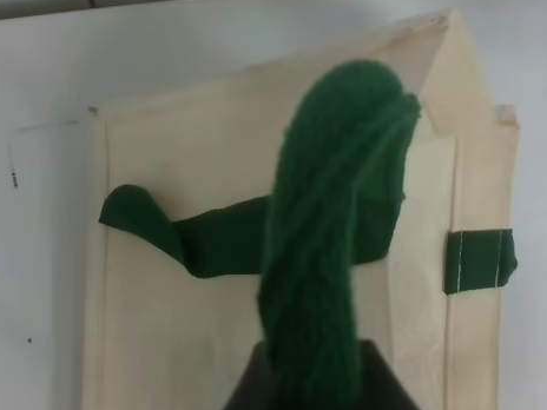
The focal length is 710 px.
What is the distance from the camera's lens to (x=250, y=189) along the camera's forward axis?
1.450 ft

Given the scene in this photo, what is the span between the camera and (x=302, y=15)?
20.17 inches

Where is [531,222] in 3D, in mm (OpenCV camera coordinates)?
(175, 12, 484)

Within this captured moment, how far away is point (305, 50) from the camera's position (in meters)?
0.505

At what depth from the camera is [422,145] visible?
1.468 ft

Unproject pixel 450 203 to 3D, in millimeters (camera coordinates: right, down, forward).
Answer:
(113, -1, 453)

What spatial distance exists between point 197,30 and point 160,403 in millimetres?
252

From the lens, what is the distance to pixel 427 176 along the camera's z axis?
17.62 inches

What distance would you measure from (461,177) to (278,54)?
0.502 feet

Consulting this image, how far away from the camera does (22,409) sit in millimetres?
437

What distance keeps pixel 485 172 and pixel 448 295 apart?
3.37 inches

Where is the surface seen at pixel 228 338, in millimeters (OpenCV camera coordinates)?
(-27, 81, 432)

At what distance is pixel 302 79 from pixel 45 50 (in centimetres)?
17.7

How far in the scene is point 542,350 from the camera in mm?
465

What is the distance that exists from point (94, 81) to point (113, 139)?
44 mm

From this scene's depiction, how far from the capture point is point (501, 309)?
0.462 meters

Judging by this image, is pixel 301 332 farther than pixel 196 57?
No

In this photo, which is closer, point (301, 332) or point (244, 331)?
point (301, 332)

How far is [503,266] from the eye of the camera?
0.458 metres

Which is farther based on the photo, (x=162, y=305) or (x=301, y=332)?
(x=162, y=305)

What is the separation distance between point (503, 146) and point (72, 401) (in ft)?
1.052
